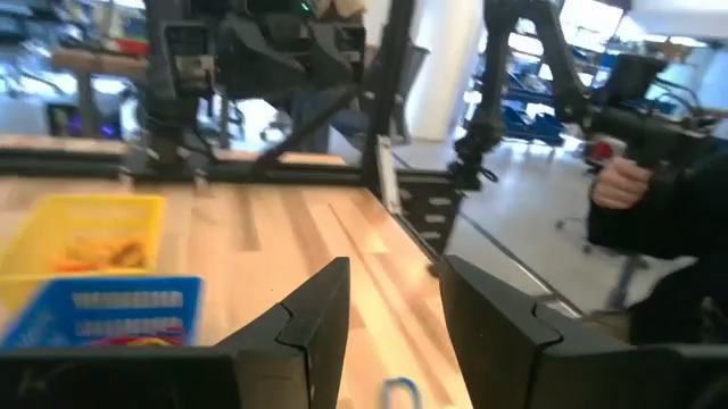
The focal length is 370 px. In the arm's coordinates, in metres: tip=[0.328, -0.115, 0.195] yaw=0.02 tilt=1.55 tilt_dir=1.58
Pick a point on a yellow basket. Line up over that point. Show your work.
Yellow basket: pixel (92, 217)
Spot straight below the gripper: below the image
Offset right in the image ≈ -0.296 m
Offset up in the image ≈ 0.280 m
Image right, in the arm's axes = (cos(yaw), sin(yaw)) = (cos(0.02), sin(0.02)) = (1.000, 0.020)
Image up, in the arm's axes = (-sin(yaw), cos(yaw)) = (-0.020, 1.000)
Move = offset right × image right + offset up × image up = -0.296 × (1.000, 0.020) + 0.280 × (-0.020, 1.000) = (-0.302, 0.274) m
Target = tip + move = (0.328, -0.115) + (-0.302, 0.274) = (0.026, 0.159) m
Length of the move = √((-0.302)² + 0.274²) = 0.408 m
Lined up to begin with (within 0.02 m)? 0.408 ≥ 0.02, so no
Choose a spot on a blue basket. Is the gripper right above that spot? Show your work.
Blue basket: pixel (84, 310)
Spot straight below the gripper: below the image
Offset right in the image ≈ -0.215 m
Offset up in the image ≈ 0.149 m
Image right, in the arm's axes = (cos(yaw), sin(yaw)) = (cos(0.02), sin(0.02)) = (1.000, 0.020)
Image up, in the arm's axes = (-sin(yaw), cos(yaw)) = (-0.020, 1.000)
Move = offset right × image right + offset up × image up = -0.215 × (1.000, 0.020) + 0.149 × (-0.020, 1.000) = (-0.218, 0.145) m
Target = tip + move = (0.328, -0.115) + (-0.218, 0.145) = (0.110, 0.030) m
Length of the move = √((-0.218)² + 0.145²) = 0.262 m
Lined up (within 0.02 m)? 0.262 ≥ 0.02, so no
